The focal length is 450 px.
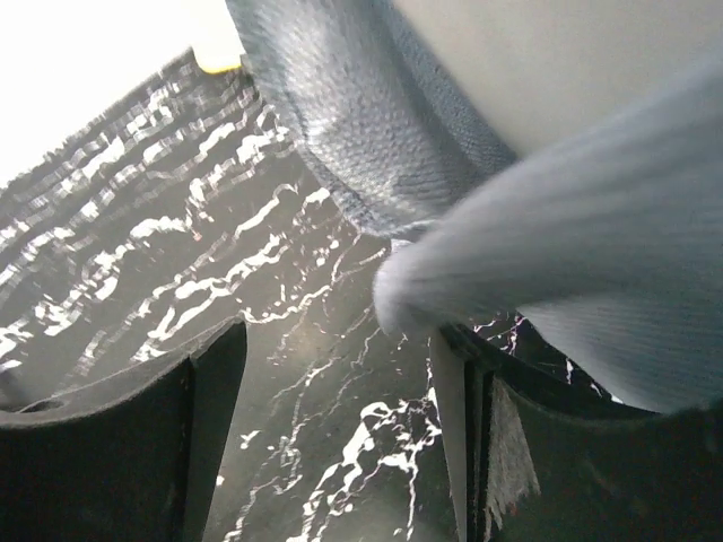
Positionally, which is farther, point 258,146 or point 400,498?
point 258,146

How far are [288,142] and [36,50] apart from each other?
0.356 metres

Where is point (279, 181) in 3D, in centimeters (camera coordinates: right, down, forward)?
(-8.9, -10.1, 47.8)

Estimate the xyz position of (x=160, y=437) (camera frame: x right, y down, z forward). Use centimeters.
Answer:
(-4.0, 3.2, 8.7)

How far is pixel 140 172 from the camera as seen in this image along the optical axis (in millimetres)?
526

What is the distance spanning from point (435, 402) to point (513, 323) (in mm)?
89

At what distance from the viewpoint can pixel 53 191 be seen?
535mm

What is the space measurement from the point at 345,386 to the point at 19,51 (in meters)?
0.585

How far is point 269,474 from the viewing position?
0.317 meters

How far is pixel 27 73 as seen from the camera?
0.563m

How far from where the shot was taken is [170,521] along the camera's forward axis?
0.093m

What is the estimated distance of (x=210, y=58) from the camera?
0.570 meters

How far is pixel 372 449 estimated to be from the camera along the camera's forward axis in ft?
1.033

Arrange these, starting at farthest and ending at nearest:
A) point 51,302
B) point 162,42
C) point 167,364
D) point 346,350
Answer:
point 162,42, point 51,302, point 346,350, point 167,364

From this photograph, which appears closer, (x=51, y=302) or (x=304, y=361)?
(x=304, y=361)

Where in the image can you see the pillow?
[541, 58]

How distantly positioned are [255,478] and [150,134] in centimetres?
45.2

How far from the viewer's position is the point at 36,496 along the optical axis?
2.22 inches
